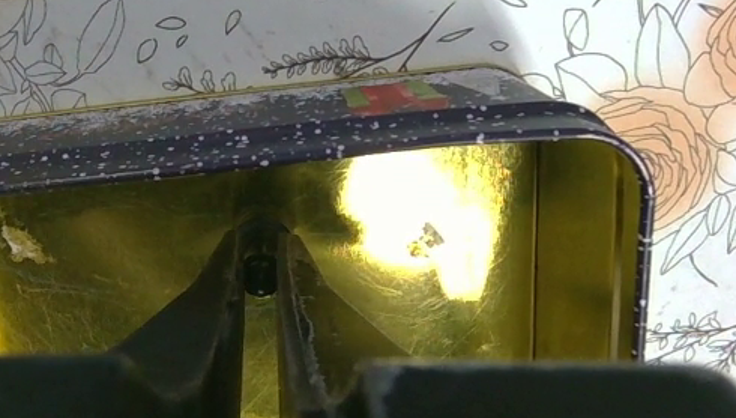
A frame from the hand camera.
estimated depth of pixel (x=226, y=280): 0.11m
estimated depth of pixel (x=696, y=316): 0.19m
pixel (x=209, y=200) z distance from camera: 0.16m
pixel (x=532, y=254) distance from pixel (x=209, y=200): 0.08m
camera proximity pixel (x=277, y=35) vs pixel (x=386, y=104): pixel (x=386, y=104)
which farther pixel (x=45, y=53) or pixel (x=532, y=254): pixel (x=532, y=254)
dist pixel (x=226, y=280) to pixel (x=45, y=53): 0.08m
